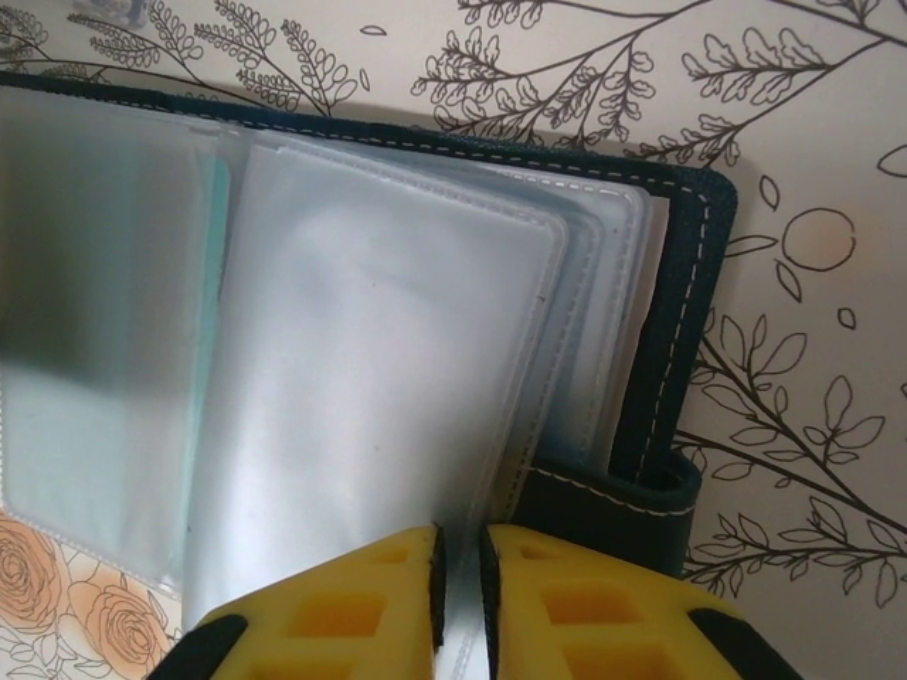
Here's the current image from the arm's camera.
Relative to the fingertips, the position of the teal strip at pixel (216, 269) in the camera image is higher.
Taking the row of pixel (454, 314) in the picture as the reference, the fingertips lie below it.
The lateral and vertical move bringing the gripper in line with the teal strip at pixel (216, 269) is 4.5 centimetres left and 4.1 centimetres up.
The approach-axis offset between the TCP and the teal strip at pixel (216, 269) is 2.7 centimetres.
